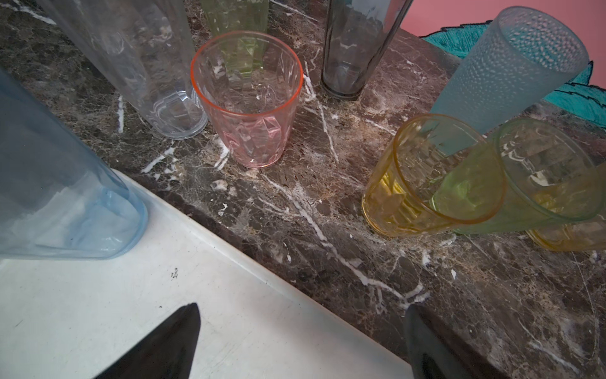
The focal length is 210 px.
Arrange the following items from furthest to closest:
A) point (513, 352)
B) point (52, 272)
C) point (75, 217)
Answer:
point (513, 352) > point (52, 272) > point (75, 217)

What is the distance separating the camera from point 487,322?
8.03 inches

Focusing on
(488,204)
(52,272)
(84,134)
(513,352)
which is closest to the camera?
(488,204)

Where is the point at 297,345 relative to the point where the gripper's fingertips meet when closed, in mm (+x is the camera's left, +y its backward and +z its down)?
(1, -83, 66)

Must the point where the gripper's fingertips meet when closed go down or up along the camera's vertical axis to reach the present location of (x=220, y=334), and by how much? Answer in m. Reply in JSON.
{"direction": "down", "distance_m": 0.055}

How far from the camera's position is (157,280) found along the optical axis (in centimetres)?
18.2

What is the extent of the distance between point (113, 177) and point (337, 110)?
24.0 cm

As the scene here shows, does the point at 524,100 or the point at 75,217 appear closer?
the point at 75,217

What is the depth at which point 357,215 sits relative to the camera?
0.228m

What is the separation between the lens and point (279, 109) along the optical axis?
15.2cm

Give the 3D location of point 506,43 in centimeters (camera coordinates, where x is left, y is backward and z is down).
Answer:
(-17.0, -17.6, -11.8)

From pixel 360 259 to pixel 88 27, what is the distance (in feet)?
0.840

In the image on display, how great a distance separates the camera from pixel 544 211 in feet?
0.482

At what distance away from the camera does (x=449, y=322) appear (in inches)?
7.86

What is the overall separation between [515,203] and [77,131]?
1.339 ft

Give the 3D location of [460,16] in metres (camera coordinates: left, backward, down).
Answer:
(-0.245, -0.325, -0.257)

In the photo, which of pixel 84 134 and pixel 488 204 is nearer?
pixel 488 204

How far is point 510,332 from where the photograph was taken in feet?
0.666

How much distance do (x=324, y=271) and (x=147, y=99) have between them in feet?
0.699

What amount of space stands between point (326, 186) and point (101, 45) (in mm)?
203

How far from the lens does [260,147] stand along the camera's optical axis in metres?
0.189

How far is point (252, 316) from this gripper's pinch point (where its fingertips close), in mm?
105

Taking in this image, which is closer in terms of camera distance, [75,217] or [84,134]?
[75,217]

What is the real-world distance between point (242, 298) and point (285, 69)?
7.50 inches

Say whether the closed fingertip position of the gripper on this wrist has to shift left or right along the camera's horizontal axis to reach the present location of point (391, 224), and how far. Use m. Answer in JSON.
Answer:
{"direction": "right", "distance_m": 0.080}

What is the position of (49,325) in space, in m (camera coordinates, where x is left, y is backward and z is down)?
(0.194, -0.164, 0.093)

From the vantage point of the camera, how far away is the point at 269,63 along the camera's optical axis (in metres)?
0.192
